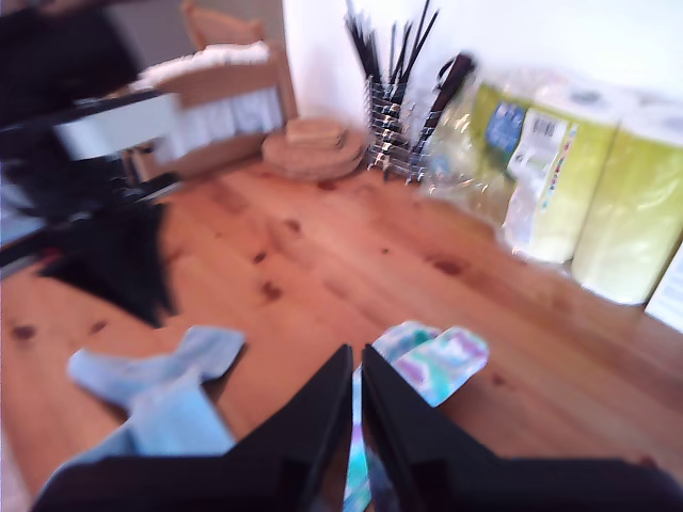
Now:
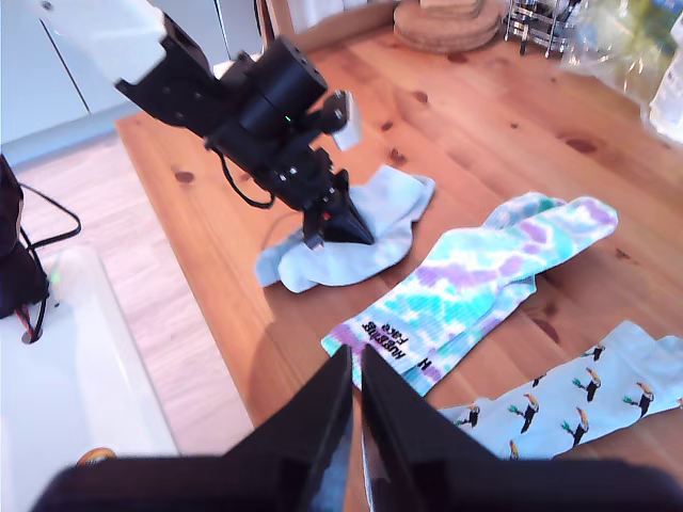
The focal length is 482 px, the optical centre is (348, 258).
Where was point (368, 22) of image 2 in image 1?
[237, 153]
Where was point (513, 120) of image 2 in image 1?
[384, 245]
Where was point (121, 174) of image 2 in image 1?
out of view
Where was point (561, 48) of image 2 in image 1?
[420, 176]
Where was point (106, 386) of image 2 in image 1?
out of view
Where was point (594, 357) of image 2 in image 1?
hidden
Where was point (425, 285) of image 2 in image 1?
hidden
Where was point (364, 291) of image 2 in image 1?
hidden
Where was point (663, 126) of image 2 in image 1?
[517, 244]
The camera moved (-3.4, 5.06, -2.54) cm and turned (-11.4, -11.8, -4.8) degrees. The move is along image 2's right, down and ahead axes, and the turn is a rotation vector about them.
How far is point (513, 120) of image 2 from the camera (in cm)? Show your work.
Same point in image 1: (384, 245)
Lens distortion: small
With the camera's turn undone = (384, 245) rotated by (11.4, 11.8, 4.8) degrees = (495, 152)
Disparity in y = 152 − 120 = 32 px
Pixels from centre = 152 − 258 = -106 px
Depth = (focal length × move down − pixels from centre × move ahead) / disparity = (482 × 5.06 − (-106) × (-2.54)) / 32 = (2438.92 − 269.24) / 32 = 2169.68 / 32 = 67.8 cm
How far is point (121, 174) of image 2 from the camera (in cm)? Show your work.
Same point in image 1: out of view, so can't triangulate
Estimated depth ≈ 187.0 cm
